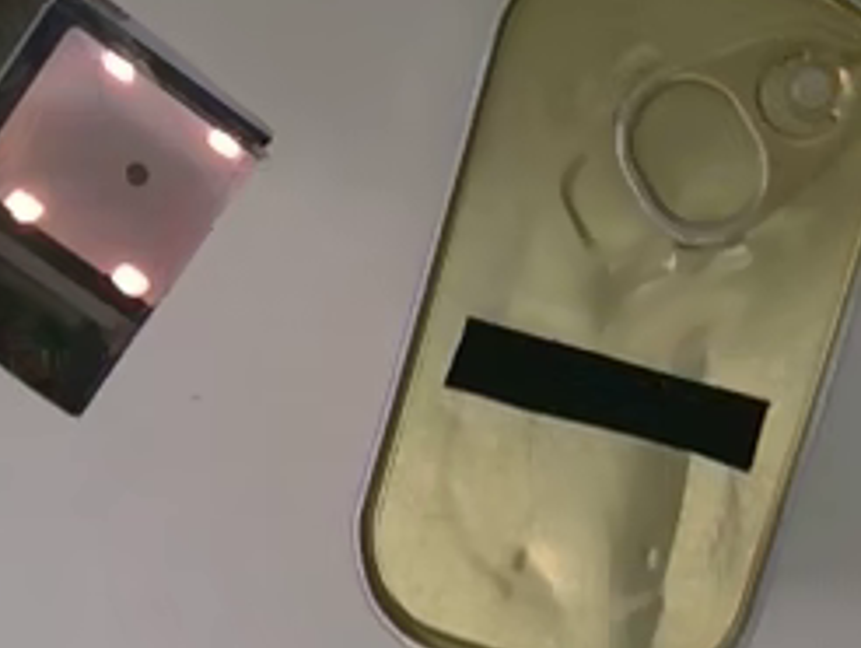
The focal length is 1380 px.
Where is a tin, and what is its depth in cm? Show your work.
Position in the image: (642, 316)
Opposite edges: (432, 256), (824, 386)
Apparent size = √((824 − 432)² + (386 − 256)²) = 413 px
Real size ≈ 5.5 cm
Depth = focal length × real size / apparent size = 1380 × 5.5 / 413 = 18.4 cm
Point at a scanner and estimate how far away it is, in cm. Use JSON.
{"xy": [99, 159], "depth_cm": 22.7}
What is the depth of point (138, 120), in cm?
22.6
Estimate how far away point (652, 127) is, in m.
0.180
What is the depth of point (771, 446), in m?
0.185
